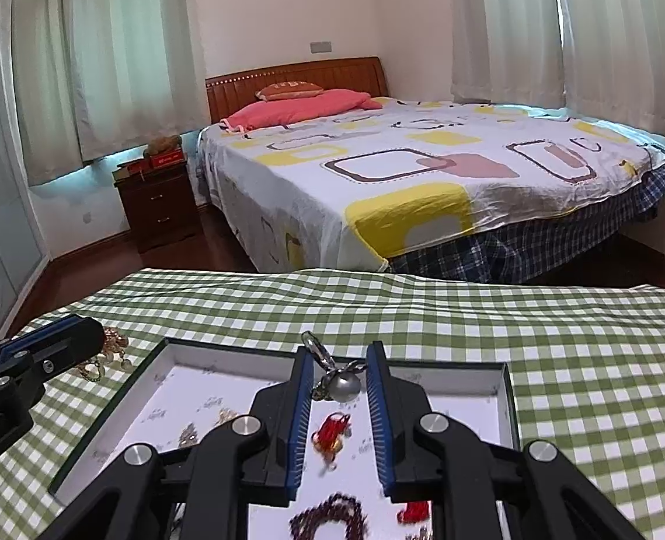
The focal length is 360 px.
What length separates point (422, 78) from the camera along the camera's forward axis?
2.143 m

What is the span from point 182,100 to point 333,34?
1237 mm

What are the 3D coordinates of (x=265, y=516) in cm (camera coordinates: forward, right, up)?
(19.9, -4.6, -16.9)

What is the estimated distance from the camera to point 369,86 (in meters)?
2.515

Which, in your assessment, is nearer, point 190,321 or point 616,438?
point 616,438

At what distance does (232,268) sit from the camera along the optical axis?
5.416ft

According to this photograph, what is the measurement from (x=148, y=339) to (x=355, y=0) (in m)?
2.888

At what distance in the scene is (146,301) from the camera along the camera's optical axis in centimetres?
46.7

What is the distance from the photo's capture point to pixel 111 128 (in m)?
1.821

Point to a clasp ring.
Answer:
(341, 382)

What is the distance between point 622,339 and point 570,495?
13.43 inches

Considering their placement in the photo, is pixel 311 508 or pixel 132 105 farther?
pixel 132 105

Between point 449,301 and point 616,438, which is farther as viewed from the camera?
point 449,301

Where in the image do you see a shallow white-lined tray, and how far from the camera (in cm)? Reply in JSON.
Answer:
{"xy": [209, 365], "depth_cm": 33.6}

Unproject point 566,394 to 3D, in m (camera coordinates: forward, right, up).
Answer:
(0.247, 0.201, -0.108)

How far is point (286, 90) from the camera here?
1973 millimetres

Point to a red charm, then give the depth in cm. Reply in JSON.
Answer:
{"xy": [332, 432], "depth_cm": 24.9}

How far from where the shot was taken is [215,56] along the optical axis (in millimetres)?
2025

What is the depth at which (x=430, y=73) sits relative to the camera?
205.9cm

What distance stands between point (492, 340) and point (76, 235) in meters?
2.632
